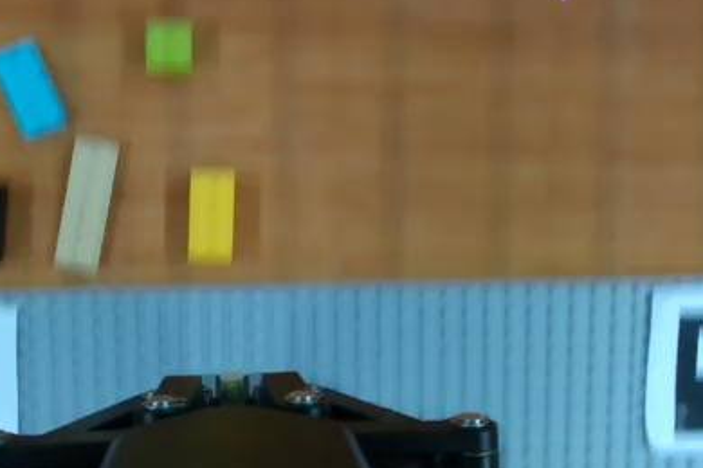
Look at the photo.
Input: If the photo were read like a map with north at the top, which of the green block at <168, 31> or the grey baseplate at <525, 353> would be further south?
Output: The grey baseplate.
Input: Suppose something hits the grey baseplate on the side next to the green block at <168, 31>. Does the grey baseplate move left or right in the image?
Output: Right.
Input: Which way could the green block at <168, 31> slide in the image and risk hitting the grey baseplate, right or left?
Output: Right.
